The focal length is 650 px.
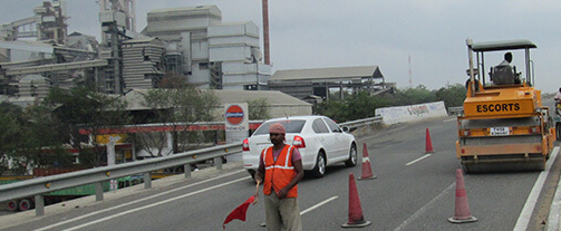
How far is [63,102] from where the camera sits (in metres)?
58.7

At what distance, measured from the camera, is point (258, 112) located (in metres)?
73.1

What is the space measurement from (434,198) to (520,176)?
312cm

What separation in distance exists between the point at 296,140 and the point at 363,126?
26.5 metres

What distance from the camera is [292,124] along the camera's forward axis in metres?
16.0

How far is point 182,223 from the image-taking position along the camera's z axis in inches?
404

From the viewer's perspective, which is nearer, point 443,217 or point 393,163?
point 443,217

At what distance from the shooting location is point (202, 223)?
33.4 ft

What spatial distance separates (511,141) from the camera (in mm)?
13486

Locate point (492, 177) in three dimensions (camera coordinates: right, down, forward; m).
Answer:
(4.42, 1.30, 13.28)

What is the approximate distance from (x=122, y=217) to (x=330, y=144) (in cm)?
641

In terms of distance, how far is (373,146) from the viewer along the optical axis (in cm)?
2494

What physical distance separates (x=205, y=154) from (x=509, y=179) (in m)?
8.68

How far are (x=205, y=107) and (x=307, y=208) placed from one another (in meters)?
54.3

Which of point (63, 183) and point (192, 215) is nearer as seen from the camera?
point (192, 215)

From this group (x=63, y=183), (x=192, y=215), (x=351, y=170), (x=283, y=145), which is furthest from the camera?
(x=351, y=170)

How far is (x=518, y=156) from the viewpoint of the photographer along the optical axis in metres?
13.5

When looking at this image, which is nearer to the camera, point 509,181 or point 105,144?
point 509,181

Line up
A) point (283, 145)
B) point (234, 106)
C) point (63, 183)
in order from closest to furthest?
point (283, 145)
point (63, 183)
point (234, 106)

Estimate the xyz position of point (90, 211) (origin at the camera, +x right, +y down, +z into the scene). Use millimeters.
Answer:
(-3513, 1791, 12487)

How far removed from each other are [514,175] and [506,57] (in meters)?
3.20

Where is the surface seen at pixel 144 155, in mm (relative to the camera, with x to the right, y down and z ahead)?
(-12661, 3779, 62451)

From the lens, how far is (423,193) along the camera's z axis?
1172cm
